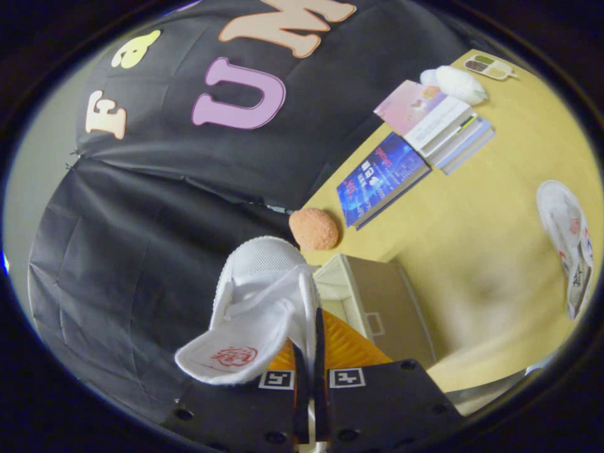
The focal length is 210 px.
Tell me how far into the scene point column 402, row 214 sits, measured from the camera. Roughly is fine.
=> 17 inches from the camera.
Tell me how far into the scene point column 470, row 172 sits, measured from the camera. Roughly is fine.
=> 11 inches from the camera.
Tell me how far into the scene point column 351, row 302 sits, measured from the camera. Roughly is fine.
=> 18 inches from the camera.
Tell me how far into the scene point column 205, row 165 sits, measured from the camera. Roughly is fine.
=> 30 inches from the camera.
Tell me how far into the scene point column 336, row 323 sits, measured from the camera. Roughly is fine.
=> 4 inches from the camera.
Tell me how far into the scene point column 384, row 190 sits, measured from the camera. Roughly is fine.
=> 17 inches from the camera.
